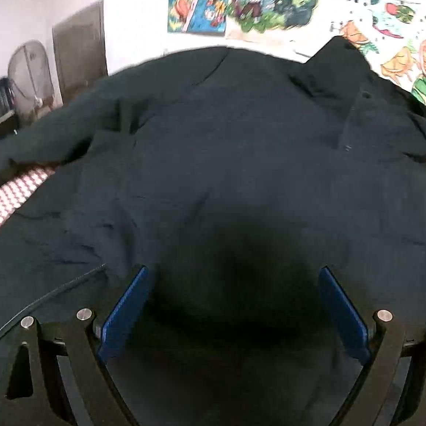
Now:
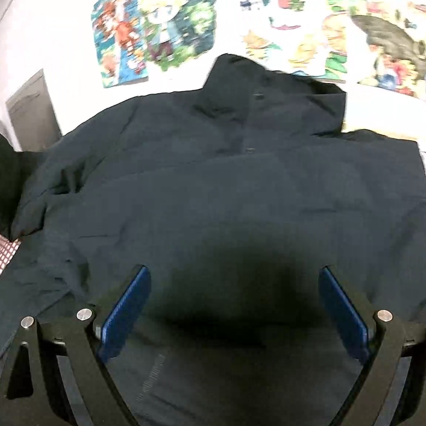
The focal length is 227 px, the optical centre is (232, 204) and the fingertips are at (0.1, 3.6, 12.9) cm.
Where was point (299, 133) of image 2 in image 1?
[392, 147]
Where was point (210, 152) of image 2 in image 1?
[306, 136]
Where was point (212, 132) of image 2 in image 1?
[311, 114]
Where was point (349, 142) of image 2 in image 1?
out of view
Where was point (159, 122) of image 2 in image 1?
[249, 81]
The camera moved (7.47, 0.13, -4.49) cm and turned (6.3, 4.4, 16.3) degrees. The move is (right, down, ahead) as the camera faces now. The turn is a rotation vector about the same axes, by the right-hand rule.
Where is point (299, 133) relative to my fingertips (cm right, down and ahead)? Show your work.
Match in image 1: (392, 147)
Lens distortion: too large to triangulate
Estimated depth ≈ 30.4 cm
Right of the camera ≈ 9.5 cm
Down from the camera ≈ -10.2 cm
From the fingertips = (right, down, depth) − fingertips = (9.5, -10.2, 30.4) − (0.1, 3.6, 12.9) = (9.4, -13.8, 17.5) cm
Is that point where the fingertips would close? no
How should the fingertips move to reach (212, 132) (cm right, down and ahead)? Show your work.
Match in image 1: (311, 114)
Lens distortion: too large to triangulate
Estimated depth ≈ 30.9 cm
Right of the camera ≈ -2.9 cm
Down from the camera ≈ -10.2 cm
From the fingertips = (right, down, depth) − fingertips = (-2.9, -10.2, 30.9) − (0.1, 3.6, 12.9) = (-3.0, -13.8, 18.0) cm
Is that point where the fingertips would close? no
